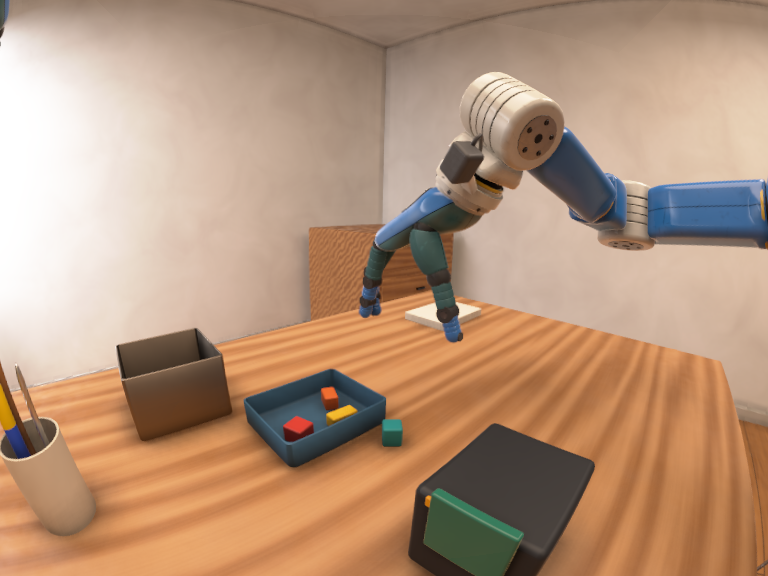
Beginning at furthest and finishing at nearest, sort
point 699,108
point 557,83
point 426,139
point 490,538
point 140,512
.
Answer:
point 426,139 → point 557,83 → point 699,108 → point 140,512 → point 490,538

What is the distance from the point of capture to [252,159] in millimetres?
2232

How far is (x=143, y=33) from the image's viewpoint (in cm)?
141.5

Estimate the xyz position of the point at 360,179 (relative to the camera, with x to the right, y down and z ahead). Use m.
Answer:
(-0.208, -0.958, 2.970)

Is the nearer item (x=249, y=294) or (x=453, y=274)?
(x=249, y=294)

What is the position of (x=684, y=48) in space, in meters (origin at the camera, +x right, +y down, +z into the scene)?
(1.829, -1.458, 1.180)

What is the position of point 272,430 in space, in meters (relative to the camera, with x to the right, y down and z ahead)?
(-0.115, 0.147, 0.326)

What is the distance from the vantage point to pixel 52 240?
1.363 meters

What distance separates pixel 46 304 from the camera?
1381 mm

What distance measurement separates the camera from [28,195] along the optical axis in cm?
119.2

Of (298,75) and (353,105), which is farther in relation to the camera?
(353,105)

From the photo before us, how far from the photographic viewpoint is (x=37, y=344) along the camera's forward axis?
134.8 centimetres

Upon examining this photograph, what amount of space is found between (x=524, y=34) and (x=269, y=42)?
1.884 metres

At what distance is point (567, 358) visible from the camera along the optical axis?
57.9 centimetres

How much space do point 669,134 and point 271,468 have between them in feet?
7.871

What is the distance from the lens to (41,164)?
1212mm

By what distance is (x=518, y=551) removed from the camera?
0.143 m

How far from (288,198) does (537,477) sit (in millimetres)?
2588

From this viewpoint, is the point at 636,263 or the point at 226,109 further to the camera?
the point at 226,109

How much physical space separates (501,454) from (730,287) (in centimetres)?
222.1

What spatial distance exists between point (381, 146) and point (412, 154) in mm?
374

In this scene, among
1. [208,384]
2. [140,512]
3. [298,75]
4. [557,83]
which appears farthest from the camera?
[298,75]

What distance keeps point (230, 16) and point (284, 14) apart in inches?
18.34
